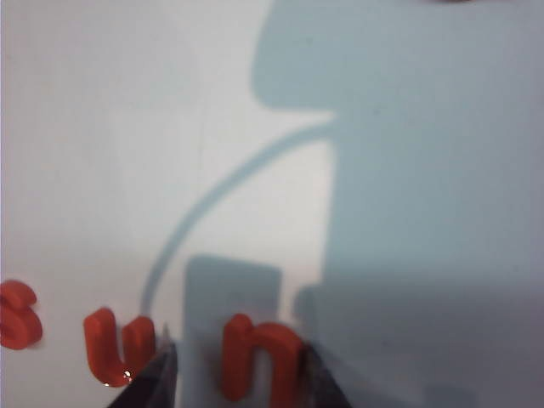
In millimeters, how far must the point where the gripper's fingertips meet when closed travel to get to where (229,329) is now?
8

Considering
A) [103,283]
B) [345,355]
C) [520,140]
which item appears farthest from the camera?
[103,283]

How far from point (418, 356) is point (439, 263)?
0.02 meters

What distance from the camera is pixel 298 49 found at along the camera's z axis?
0.284ft

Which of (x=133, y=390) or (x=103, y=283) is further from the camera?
(x=103, y=283)

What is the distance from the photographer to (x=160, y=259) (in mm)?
111

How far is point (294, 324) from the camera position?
0.330 feet

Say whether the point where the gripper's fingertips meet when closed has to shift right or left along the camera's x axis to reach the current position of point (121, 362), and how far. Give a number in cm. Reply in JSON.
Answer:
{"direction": "left", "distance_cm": 4.0}

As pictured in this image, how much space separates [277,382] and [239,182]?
2.05 inches

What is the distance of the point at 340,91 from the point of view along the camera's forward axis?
8.6 cm

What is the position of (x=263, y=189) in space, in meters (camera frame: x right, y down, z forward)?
(-0.003, -0.003, 0.096)

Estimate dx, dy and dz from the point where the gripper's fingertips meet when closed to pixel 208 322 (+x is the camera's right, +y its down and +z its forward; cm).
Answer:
(-1.0, -0.3, 1.4)

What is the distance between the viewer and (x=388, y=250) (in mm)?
89

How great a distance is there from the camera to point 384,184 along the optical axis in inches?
3.40

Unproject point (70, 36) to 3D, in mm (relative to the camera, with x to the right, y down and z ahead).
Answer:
(-56, -45, 106)

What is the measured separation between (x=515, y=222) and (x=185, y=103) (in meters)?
0.08

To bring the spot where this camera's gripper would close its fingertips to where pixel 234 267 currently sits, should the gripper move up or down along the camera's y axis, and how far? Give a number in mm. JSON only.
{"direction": "up", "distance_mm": 20}

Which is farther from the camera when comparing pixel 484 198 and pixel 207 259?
pixel 207 259

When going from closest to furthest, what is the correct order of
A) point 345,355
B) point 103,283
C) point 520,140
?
point 520,140
point 345,355
point 103,283

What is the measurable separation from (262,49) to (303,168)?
29 mm

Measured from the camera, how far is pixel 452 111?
0.260 feet

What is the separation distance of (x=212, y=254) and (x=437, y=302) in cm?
5.7

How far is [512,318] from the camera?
8.3 cm

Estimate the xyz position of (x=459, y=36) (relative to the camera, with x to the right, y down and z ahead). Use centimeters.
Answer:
(3.6, -3.3, 7.6)

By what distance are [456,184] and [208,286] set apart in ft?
0.22

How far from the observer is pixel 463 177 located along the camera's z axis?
0.08 m
